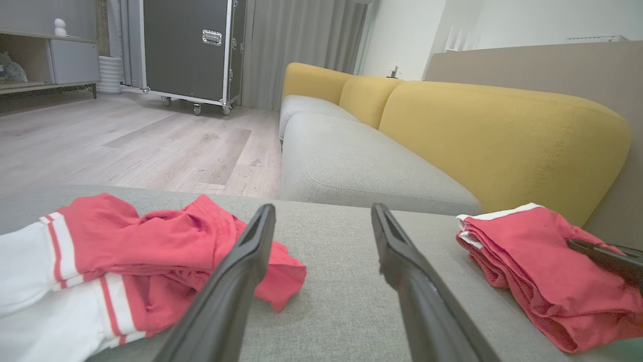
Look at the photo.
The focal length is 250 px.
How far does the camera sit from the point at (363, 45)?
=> 3095 millimetres.
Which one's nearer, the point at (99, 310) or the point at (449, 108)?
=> The point at (99, 310).
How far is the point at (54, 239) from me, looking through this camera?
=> 185 millimetres.
